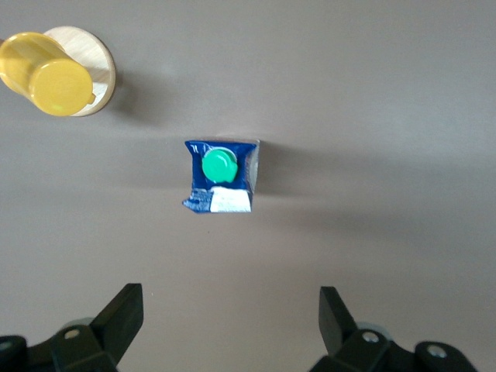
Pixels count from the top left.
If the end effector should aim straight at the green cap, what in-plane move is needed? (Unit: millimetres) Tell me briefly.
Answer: The move is 19 mm to the left and 73 mm up.
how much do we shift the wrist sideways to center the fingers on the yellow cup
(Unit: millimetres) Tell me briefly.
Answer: Probably 211 mm to the left.
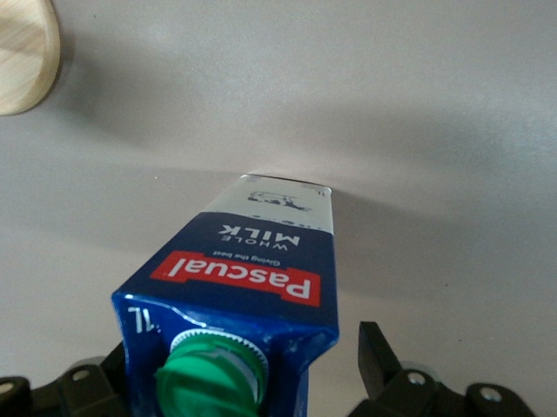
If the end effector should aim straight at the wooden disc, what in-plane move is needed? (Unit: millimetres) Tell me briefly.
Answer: The move is 184 mm to the left and 191 mm up.
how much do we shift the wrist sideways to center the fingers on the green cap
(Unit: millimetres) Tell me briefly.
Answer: Probably 8 mm to the left.
